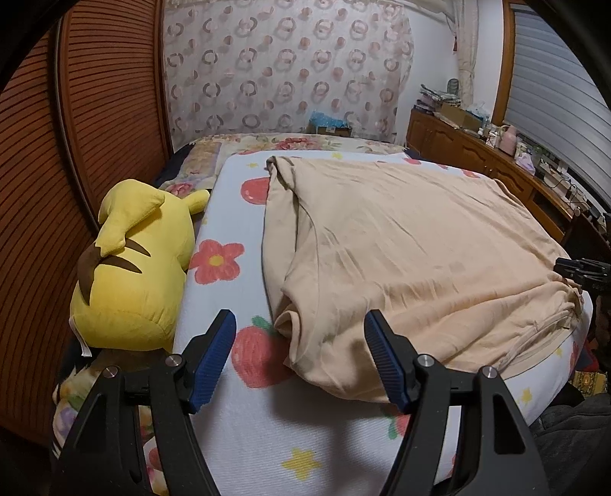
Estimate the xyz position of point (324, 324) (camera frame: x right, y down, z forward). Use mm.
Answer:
(14, 37, 127)

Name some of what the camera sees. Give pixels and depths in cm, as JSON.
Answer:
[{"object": "wooden cabinet", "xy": [485, 153], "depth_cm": 111.9}, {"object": "yellow plush toy", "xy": [134, 267], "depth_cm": 30.8}, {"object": "patterned curtain", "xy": [286, 65], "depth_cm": 147.6}, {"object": "peach shirt", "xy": [401, 244], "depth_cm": 20.7}]

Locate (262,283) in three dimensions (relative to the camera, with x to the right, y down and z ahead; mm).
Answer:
(-29, 21, 182)

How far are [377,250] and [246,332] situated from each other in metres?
0.126

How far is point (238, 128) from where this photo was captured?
181.9cm

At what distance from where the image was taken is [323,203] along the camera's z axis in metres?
0.244

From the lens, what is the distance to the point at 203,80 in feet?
4.722

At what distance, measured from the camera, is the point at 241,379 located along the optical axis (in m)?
0.126

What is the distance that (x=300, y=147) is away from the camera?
1.168m

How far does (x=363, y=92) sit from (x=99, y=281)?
225.6 centimetres

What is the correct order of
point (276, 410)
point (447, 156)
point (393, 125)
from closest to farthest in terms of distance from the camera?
point (276, 410) → point (447, 156) → point (393, 125)

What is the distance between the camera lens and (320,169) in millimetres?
317

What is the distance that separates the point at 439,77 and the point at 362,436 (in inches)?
108.06

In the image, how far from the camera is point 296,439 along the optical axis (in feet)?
0.334

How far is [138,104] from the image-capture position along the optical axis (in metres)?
0.653

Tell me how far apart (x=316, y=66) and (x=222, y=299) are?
212.5cm

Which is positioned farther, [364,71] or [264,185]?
[364,71]

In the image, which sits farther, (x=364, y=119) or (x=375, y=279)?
(x=364, y=119)
